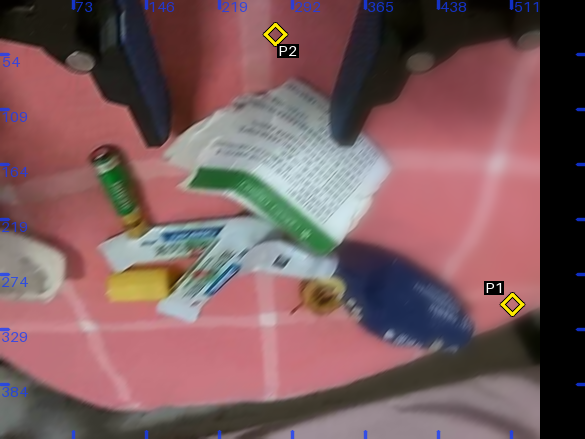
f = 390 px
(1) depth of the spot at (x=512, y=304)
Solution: Approximately 22.8 cm.
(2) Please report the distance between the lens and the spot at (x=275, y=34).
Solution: Approximately 10.5 cm.
